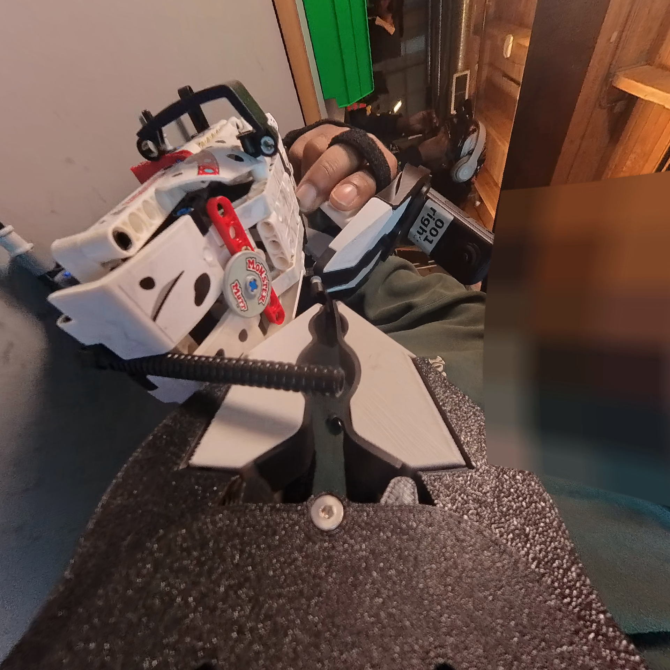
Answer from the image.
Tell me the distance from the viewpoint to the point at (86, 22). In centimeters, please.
13.6 cm.
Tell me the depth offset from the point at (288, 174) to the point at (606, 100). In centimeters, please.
278.8 cm.
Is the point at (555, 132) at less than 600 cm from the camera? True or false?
True.
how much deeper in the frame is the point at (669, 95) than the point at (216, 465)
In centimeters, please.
218.8 cm.
